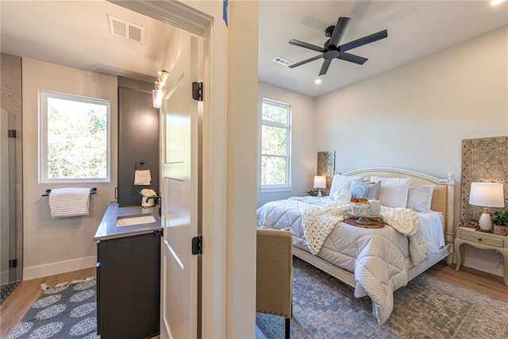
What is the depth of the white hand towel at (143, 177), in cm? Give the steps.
Edge pixels: (134, 177), (151, 177)
Actual size ≈ 23.0 cm
Apparent size = 151 - 134 = 17 px
Focal length ≈ 200 px
Distance from the camera = focal length · actual size / apparent size = 200 · 23.0 / 17 = 270.6 cm
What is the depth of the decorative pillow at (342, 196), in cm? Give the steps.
Edge pixels: (333, 196), (350, 196)
Actual size ≈ 29.3 cm
Apparent size = 350 - 333 = 17 px
Distance from the camera = focal length · actual size / apparent size = 200 · 29.3 / 17 = 344.7 cm
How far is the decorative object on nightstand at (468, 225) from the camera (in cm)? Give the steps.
Edge pixels: (458, 223), (478, 226)
Actual size ≈ 28.7 cm
Apparent size = √((478 - 458)² + (226 - 223)²) = 20 px
Distance from the camera = focal length · actual size / apparent size = 200 · 28.7 / 20 = 287.0 cm
